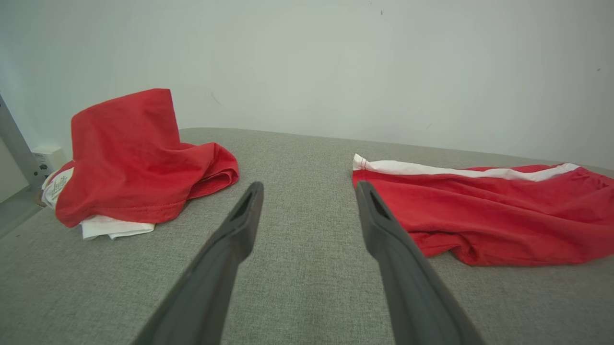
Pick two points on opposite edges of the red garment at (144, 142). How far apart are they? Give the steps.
Actual size ≈ 12.6 cm
Edge pixels: (142, 91), (148, 222)
Size in the image = √((148 - 142)² + (222 - 91)²) = 131 px
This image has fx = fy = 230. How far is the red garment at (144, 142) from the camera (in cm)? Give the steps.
Distance = focal length · actual size / size in the image = 230 · 12.6 / 131 = 22.1 cm
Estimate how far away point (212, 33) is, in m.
0.514
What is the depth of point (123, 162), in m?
0.219
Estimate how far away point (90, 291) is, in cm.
16.7
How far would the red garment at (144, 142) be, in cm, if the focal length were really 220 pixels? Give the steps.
Distance = focal length · actual size / size in the image = 220 · 12.6 / 131 = 21.2 cm
